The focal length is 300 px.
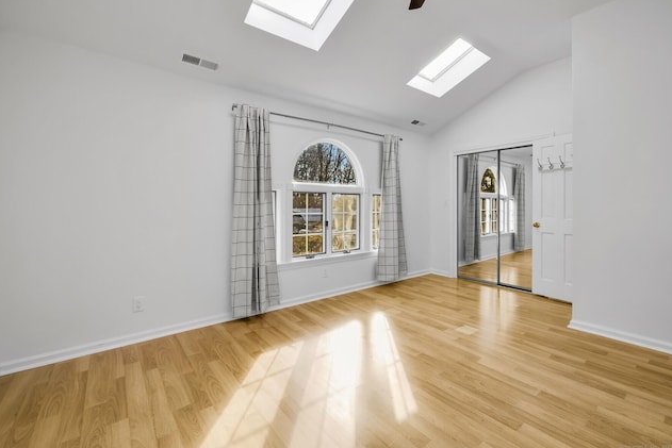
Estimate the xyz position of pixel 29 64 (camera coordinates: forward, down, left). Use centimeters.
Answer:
(218, -118, 226)

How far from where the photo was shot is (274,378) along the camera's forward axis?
2.08 meters

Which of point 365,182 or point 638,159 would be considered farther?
point 365,182

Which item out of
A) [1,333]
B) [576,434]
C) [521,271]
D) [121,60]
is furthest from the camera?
[521,271]

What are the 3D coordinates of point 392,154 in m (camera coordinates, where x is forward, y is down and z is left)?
(4.38, -1.02, -0.83)

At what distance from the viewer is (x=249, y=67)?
2.86m

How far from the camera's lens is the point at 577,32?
285 centimetres

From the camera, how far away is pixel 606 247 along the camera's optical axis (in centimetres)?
274

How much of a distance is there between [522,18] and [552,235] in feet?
8.10

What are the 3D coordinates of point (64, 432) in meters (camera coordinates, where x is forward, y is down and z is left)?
(1.57, 1.11, 1.44)

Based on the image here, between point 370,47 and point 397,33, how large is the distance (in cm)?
28

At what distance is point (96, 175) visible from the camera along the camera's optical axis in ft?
7.95

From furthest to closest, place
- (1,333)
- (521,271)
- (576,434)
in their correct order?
(521,271), (1,333), (576,434)

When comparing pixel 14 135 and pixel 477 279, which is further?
pixel 477 279

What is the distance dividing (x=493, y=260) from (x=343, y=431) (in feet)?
12.6

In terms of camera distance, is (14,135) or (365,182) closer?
(14,135)

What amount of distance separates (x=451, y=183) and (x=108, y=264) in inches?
180

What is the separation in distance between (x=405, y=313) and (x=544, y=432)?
5.89ft

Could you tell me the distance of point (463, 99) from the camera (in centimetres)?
428

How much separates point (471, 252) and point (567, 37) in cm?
298

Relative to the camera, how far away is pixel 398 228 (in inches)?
174

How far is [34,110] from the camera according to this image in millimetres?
2202

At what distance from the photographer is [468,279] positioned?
15.7ft
